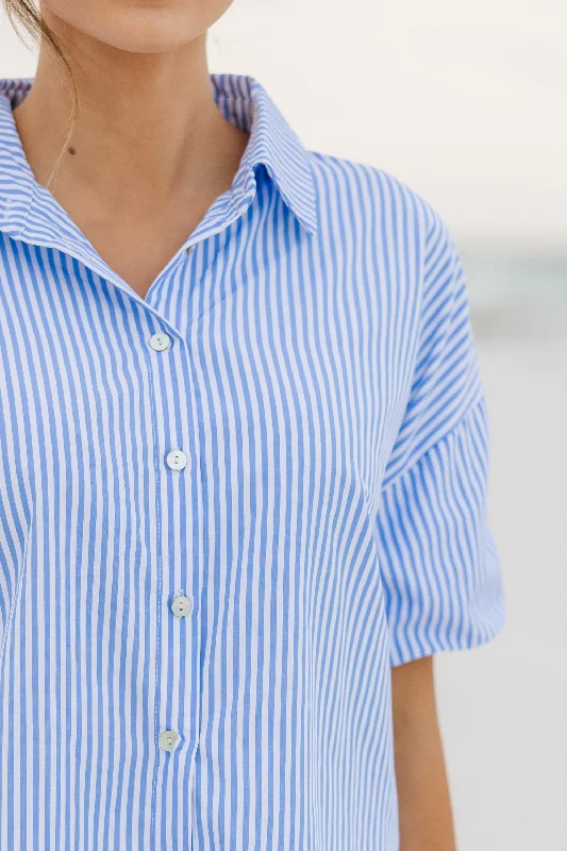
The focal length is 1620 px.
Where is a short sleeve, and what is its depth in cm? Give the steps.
Location: (440, 483)
Edge pixels: (434, 652), (444, 224)
Apparent size = √((444 − 434)² + (652 − 224)²) = 428 px
Real size ≈ 24.7 cm
Depth = focal length × real size ÷ apparent size = 1620 × 24.7 ÷ 428 = 93.5 cm
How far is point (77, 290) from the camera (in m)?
0.832
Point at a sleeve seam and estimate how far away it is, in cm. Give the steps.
Location: (437, 441)
Edge pixels: (381, 495), (484, 397)
Apparent size = √((484 − 381)² + (495 − 397)²) = 142 px
Real size ≈ 8.3 cm
Depth = focal length × real size ÷ apparent size = 1620 × 8.3 ÷ 142 = 94.7 cm
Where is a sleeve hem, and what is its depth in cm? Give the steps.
Location: (449, 643)
Edge pixels: (390, 661), (504, 624)
Apparent size = √((504 − 390)² + (661 − 624)²) = 120 px
Real size ≈ 7.0 cm
Depth = focal length × real size ÷ apparent size = 1620 × 7.0 ÷ 120 = 94.5 cm
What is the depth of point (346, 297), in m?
0.877
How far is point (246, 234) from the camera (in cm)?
87.7
